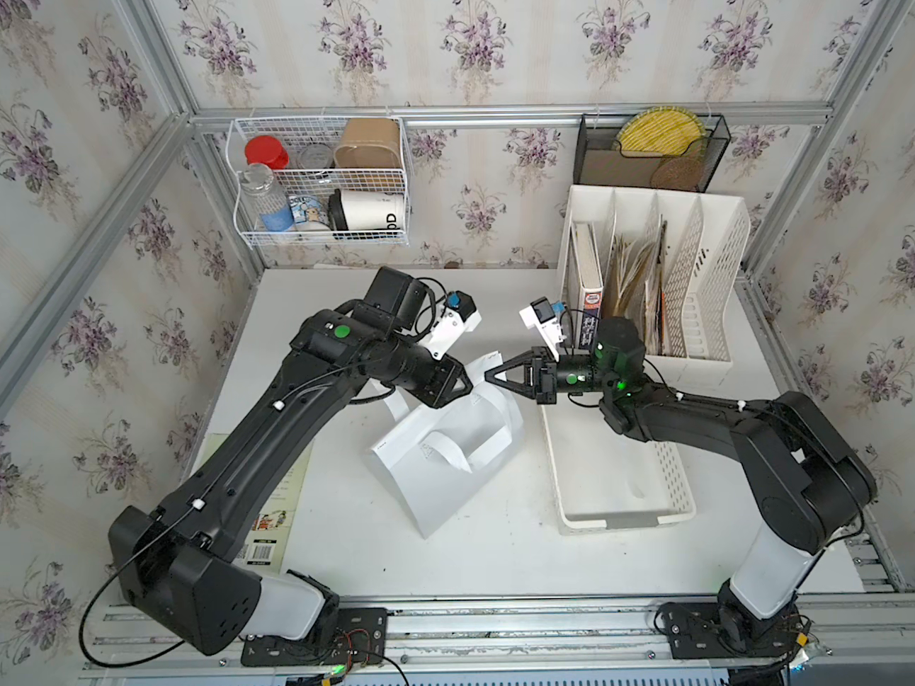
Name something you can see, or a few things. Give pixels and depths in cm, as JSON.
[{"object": "red lidded jar", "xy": [260, 150], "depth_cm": 92.8}, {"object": "clear plastic water bottle", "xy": [268, 205], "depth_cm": 92.7}, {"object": "white black paper cup", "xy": [363, 209], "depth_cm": 94.1}, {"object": "brown cardboard box", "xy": [369, 142], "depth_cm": 88.9}, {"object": "purple white spine book", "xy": [586, 253], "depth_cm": 90.8}]
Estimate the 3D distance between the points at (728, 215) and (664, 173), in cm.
14.8
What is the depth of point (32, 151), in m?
0.657
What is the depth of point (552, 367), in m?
0.717
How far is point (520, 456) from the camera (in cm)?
93.0
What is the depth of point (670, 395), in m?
0.670
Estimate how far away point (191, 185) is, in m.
1.013
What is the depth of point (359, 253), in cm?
124.6
